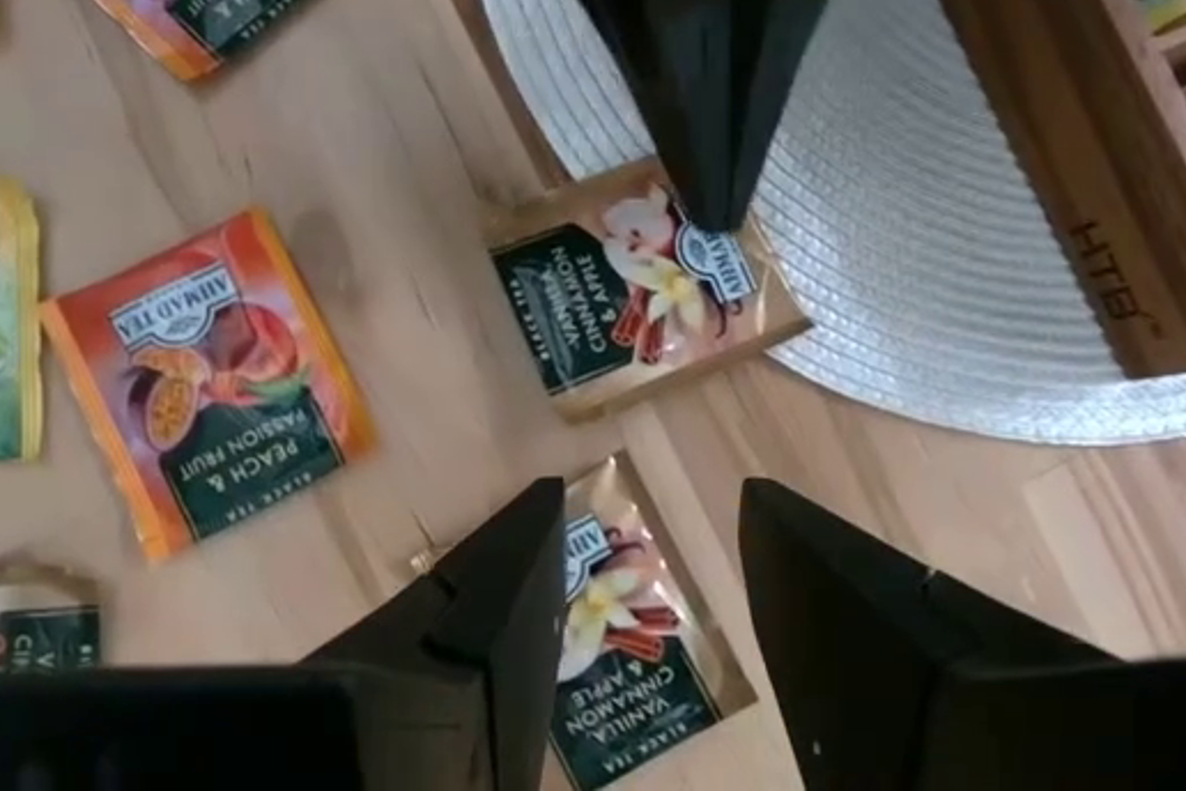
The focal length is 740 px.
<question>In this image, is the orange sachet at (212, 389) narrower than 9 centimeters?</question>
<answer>Yes</answer>
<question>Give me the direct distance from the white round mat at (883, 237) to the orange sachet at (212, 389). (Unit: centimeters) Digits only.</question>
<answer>19.4</answer>
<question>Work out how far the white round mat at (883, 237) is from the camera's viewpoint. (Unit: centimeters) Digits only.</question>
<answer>22.1</answer>
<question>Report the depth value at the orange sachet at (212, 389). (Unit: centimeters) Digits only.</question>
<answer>19.6</answer>
